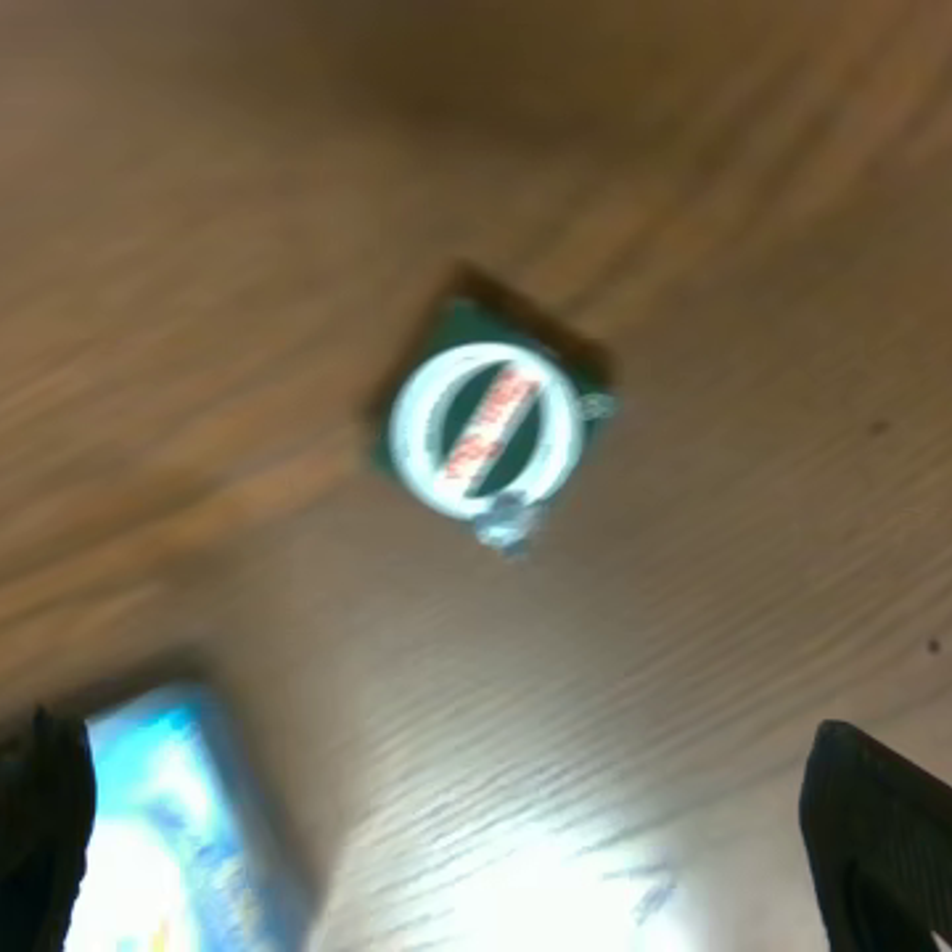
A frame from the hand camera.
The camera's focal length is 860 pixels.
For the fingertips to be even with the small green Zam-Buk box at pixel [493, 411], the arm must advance 7.4 inches.
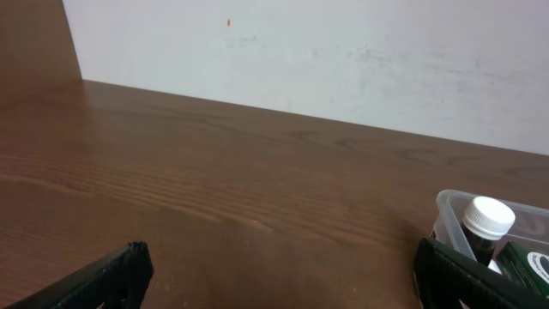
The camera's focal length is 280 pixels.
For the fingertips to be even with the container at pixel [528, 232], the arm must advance 5.1 inches.
